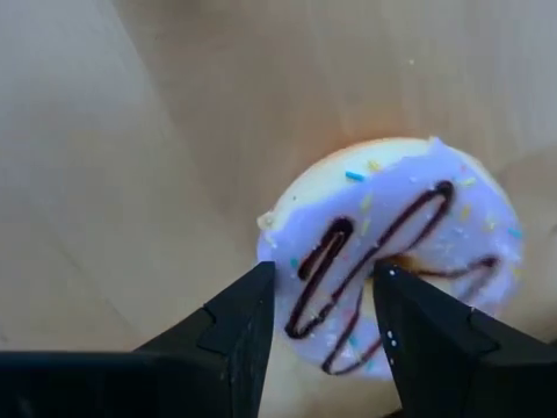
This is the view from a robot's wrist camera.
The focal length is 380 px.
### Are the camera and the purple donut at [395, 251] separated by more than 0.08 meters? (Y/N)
Y

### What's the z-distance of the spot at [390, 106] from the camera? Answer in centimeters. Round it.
12

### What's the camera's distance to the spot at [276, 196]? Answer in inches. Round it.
5

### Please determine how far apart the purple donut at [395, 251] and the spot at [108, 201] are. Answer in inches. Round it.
3

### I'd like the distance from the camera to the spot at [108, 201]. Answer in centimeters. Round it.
12

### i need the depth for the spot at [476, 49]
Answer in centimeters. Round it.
12

